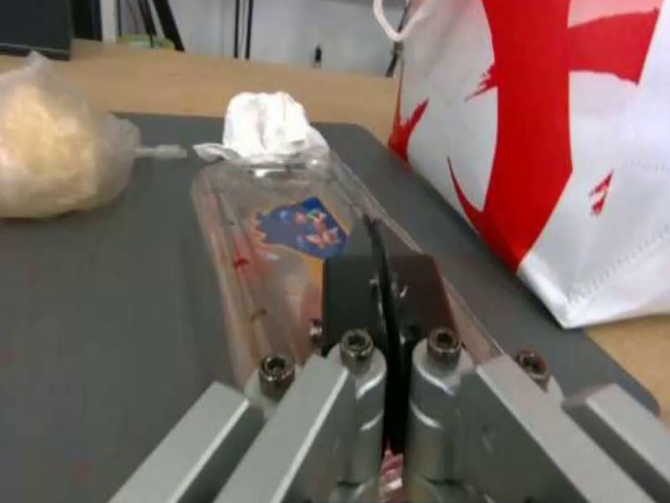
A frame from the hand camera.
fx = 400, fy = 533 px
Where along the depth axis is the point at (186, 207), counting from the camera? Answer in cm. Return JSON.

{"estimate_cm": 29.4}

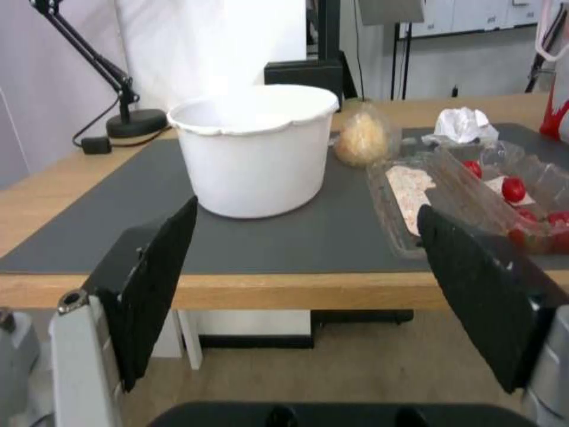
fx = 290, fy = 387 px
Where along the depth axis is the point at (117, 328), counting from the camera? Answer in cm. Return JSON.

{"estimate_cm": 7.4}

